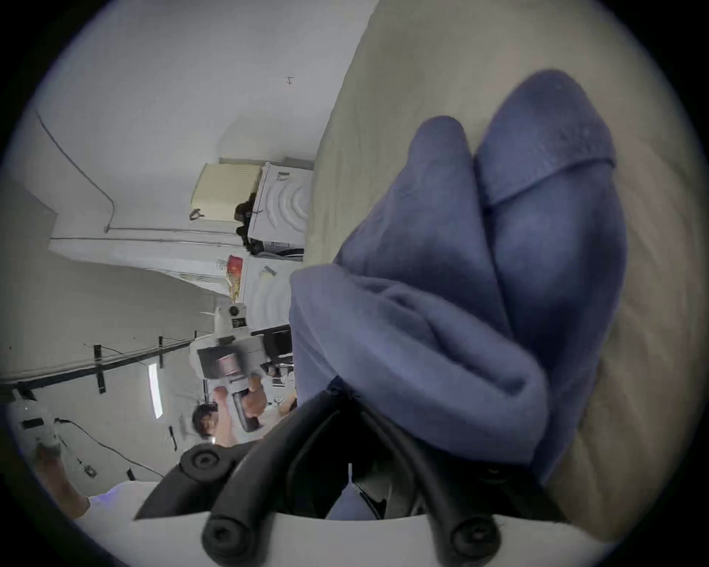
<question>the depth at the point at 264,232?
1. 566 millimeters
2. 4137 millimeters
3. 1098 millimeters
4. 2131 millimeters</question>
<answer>3</answer>
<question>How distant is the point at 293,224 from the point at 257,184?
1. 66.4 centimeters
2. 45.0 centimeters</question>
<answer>2</answer>
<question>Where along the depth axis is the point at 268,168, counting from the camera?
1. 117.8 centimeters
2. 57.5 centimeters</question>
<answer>1</answer>
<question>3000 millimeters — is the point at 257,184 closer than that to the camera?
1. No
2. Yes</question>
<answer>2</answer>
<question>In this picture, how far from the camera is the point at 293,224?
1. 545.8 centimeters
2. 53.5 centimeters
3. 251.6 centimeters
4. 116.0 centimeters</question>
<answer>4</answer>
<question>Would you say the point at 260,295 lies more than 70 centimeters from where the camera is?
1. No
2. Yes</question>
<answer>2</answer>
